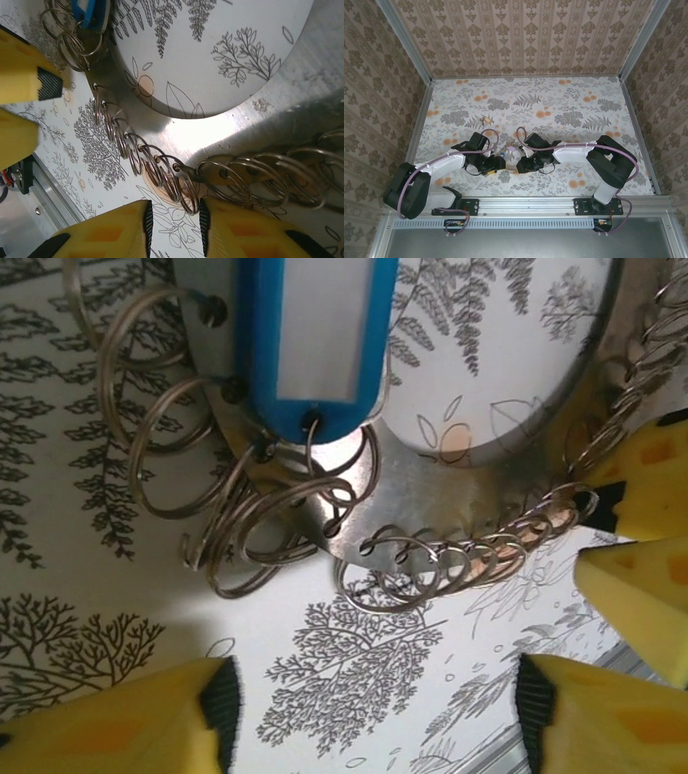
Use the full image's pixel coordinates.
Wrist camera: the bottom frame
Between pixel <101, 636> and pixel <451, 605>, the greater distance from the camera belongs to pixel <451, 605>.
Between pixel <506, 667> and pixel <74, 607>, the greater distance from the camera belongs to pixel <506, 667>.
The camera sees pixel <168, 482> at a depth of 79 mm.
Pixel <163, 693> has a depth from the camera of 78 mm.
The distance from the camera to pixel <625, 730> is 63 mm.
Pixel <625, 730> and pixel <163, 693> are 68 mm apart.
